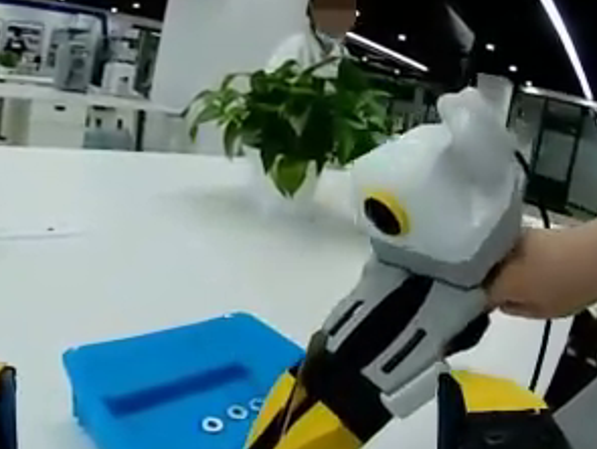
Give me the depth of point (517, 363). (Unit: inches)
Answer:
~18.0 inches.
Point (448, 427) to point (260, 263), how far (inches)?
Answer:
~20.3 inches.
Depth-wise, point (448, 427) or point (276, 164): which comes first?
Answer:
Point (448, 427).
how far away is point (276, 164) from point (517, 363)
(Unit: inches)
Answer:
~20.3 inches.
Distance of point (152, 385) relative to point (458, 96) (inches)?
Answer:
~11.1 inches.
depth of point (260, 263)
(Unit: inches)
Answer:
~23.8 inches.
